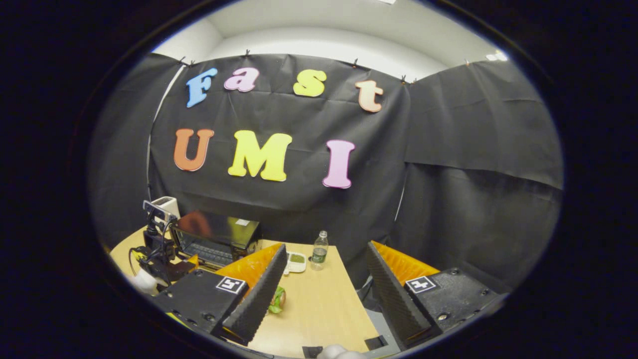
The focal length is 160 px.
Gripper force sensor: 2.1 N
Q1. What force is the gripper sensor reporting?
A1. 2.1 N

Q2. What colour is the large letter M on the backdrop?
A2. The letter M is yellow.

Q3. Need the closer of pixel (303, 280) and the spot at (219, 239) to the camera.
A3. The spot at (219, 239).

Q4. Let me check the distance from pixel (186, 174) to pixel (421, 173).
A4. 1.416m.

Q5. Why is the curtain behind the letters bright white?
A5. The curtain behind the letters is actually black, not white.

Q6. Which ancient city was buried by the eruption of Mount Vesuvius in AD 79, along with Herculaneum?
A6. Pompeii

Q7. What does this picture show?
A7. A fisheye view shows a gripper's two jaws over a wooden table with a bottle and other items, in front of a dark backdrop decorated with big colourful letters.

